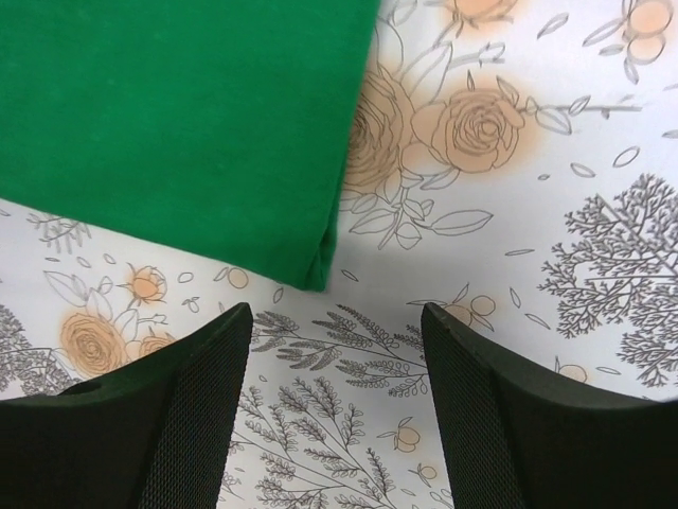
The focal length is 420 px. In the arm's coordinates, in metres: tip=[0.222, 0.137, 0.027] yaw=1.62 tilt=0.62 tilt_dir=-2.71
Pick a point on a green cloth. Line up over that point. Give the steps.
Green cloth: at (184, 124)
Going straight down, the gripper lands at: (346, 296)
Error right in the image ≈ -0.056 m
Error up in the image ≈ 0.065 m
Image right, in the arm's axes = (cos(yaw), sin(yaw)) = (cos(1.62), sin(1.62)) = (-0.049, 0.999)
Image up, in the arm's axes = (-sin(yaw), cos(yaw)) = (-0.999, -0.049)
Move = error right × image right + error up × image up = -0.056 × (-0.049, 0.999) + 0.065 × (-0.999, -0.049) = (-0.062, -0.059) m
New position = tip + move = (0.222, 0.137) + (-0.062, -0.059) = (0.160, 0.078) m
Distance to move = √((-0.062)² + (-0.059)²) = 0.086 m
Lined up before moving (within 0.02 m)? 0.086 ≥ 0.02, so no
